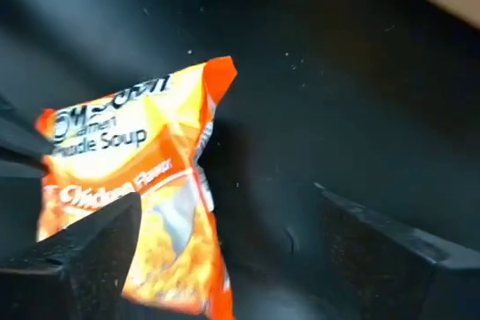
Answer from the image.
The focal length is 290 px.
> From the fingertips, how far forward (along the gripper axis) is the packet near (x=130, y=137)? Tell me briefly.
Roughly 4.2 centimetres.
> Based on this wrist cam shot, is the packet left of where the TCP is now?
Yes
